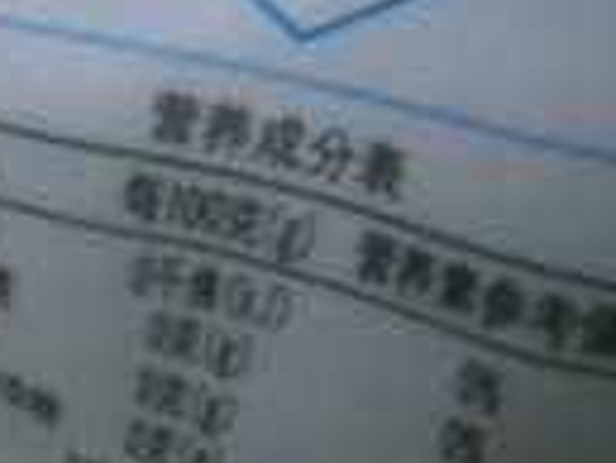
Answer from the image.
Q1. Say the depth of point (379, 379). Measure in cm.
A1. 4.8 cm

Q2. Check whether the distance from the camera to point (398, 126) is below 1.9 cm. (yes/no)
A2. no

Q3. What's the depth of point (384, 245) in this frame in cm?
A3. 4.5 cm

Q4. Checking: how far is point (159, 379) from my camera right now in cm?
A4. 5.0 cm

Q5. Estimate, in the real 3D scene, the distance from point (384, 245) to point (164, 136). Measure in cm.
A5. 1.0 cm

